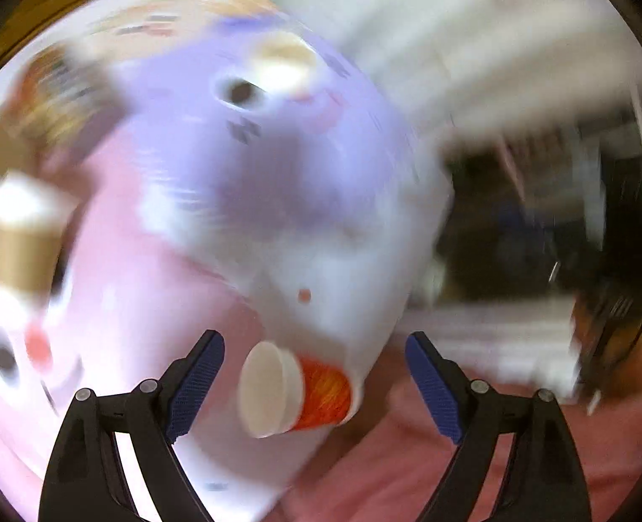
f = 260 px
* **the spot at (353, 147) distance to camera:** 27.4 centimetres
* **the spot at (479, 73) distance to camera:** 20.8 centimetres
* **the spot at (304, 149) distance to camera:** 24.1 centimetres
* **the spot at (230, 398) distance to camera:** 18.4 centimetres
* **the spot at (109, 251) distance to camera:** 14.8 centimetres
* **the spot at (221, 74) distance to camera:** 20.2 centimetres
